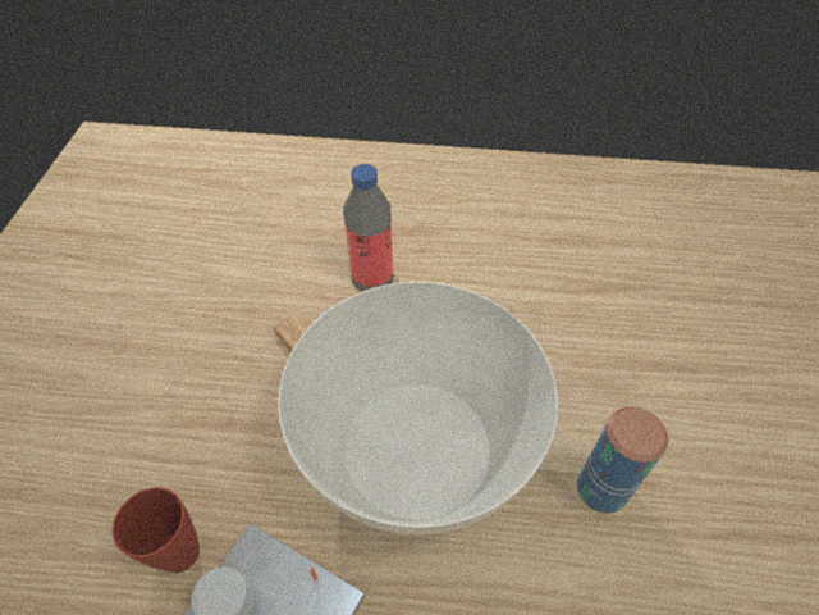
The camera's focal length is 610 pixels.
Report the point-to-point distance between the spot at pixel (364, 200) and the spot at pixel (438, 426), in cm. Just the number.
27
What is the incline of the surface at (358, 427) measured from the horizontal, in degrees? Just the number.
1
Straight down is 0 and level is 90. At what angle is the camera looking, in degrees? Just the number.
38
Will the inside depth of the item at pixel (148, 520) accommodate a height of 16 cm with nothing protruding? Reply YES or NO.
NO
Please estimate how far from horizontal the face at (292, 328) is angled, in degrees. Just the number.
0
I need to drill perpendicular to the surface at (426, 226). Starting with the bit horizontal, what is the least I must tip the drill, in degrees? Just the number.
90
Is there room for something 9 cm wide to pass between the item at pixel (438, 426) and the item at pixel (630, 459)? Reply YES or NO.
NO
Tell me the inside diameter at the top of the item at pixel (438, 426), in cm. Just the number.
25
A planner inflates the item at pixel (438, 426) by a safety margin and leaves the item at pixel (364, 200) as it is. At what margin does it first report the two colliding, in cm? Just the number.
10
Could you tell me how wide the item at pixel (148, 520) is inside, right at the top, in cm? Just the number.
6
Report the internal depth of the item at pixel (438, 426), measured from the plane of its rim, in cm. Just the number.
13
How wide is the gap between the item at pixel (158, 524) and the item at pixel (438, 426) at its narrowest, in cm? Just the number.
10
